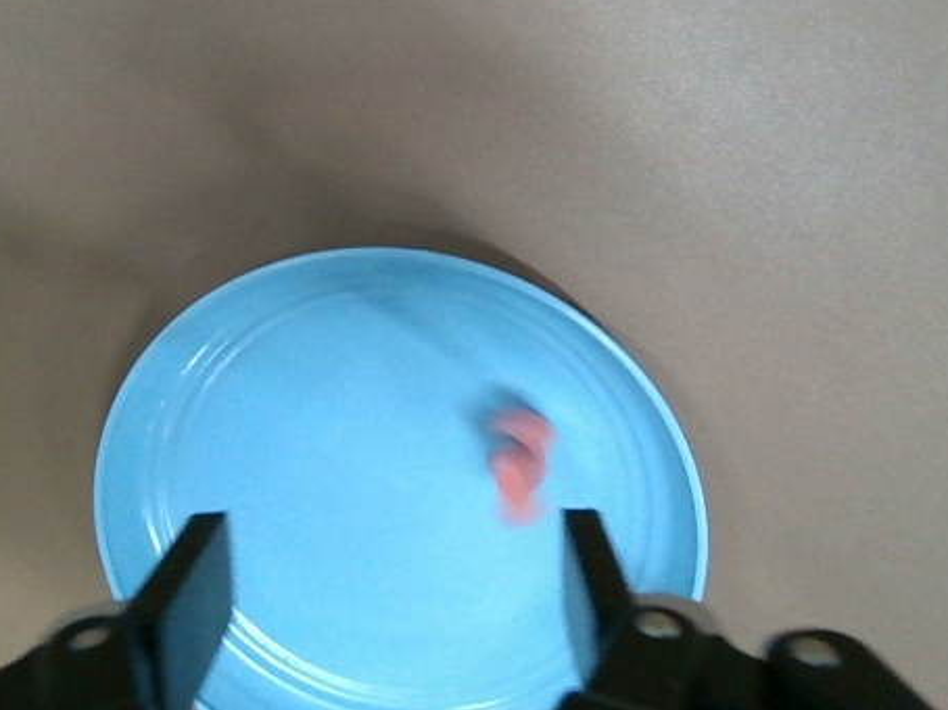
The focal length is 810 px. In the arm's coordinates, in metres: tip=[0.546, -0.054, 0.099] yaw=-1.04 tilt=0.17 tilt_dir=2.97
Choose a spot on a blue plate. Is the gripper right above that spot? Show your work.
Blue plate: at (316, 399)
Where the gripper would land: (446, 359)
Offset right in the image: about -0.043 m
Offset up in the image: about -0.016 m
Image right, in the arm's axes = (cos(yaw), sin(yaw)) = (cos(-1.04), sin(-1.04)) = (0.506, -0.862)
Image up, in the arm's axes = (-sin(yaw), cos(yaw)) = (0.862, 0.506)
Move = offset right * image right + offset up * image up = -0.043 * (0.506, -0.862) + (-0.016) * (0.862, 0.506) = (-0.036, 0.029) m
New position = tip + move = (0.546, -0.054) + (-0.036, 0.029) = (0.510, -0.025) m
Distance to move = sqrt((-0.036)^2 + 0.029^2) = 0.046 m
Lined up (within 0.02 m)? 0.046 >= 0.02, so no
